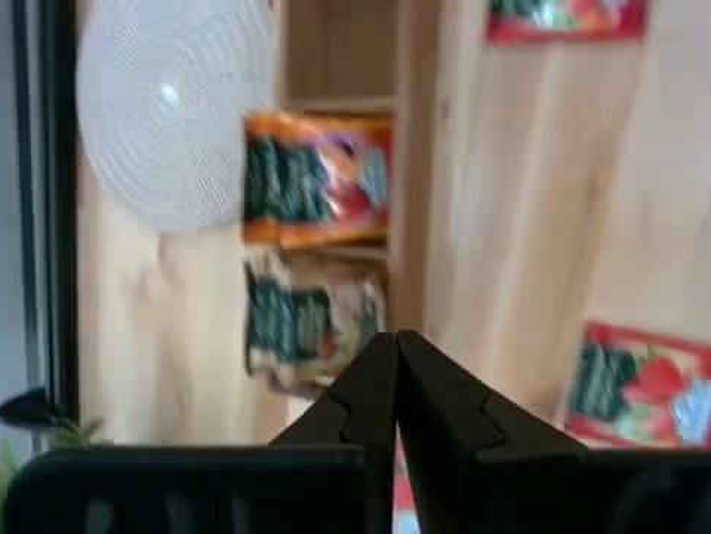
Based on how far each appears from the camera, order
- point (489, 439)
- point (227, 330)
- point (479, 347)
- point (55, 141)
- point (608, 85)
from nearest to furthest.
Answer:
1. point (489, 439)
2. point (608, 85)
3. point (479, 347)
4. point (227, 330)
5. point (55, 141)

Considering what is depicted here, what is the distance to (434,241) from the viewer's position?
0.288 meters

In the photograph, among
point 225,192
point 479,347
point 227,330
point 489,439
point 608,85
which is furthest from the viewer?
point 227,330

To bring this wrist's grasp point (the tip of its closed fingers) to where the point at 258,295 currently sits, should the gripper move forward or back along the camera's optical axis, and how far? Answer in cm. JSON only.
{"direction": "forward", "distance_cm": 15.0}

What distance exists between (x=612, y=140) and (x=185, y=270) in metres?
0.298

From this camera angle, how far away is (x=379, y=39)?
10.86 inches

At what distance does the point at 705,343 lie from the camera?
0.780 feet

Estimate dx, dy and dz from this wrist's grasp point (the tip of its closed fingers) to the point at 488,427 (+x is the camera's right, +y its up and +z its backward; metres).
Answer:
(0.008, -0.001, 0.046)

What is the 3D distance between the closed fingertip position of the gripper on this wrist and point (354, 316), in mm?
159

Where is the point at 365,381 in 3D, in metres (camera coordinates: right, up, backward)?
(0.002, -0.019, -0.078)

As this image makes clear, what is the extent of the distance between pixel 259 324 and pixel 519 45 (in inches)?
7.97

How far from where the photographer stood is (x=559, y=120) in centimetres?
25.0

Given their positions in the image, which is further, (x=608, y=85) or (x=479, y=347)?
(x=479, y=347)

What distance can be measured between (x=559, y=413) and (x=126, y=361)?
1.133 feet

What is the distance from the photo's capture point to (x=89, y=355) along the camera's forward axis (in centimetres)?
43.2

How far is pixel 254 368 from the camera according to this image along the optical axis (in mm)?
267

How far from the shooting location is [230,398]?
0.372 meters

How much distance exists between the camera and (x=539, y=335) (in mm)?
270

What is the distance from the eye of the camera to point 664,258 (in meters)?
0.240

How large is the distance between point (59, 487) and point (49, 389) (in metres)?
0.488

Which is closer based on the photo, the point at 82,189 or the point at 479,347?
the point at 479,347

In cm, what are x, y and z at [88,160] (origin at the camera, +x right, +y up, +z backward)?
(-22.1, 8.7, -39.4)

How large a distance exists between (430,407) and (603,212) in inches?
8.51

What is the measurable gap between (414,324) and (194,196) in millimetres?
184

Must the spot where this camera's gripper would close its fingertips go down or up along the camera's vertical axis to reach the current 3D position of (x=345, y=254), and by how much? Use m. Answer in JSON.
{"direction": "up", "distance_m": 0.027}

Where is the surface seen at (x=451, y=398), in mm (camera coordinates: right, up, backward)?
(14, -20, -72)

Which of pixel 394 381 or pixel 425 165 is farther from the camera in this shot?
pixel 425 165
